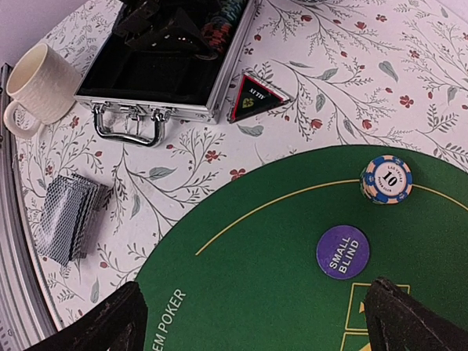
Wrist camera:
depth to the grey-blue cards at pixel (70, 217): 0.239 m.
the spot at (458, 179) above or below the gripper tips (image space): Above.
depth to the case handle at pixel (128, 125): 0.296 m.
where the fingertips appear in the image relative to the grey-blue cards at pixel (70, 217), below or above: Below.
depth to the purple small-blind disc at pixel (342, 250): 0.211 m.
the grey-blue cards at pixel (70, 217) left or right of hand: Left.
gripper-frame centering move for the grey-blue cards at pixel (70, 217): Left: 0.196 m; down: 0.069 m.
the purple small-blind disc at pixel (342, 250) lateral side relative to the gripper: Right.
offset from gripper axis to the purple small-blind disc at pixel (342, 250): Right: 0.076 m; down: 0.071 m.
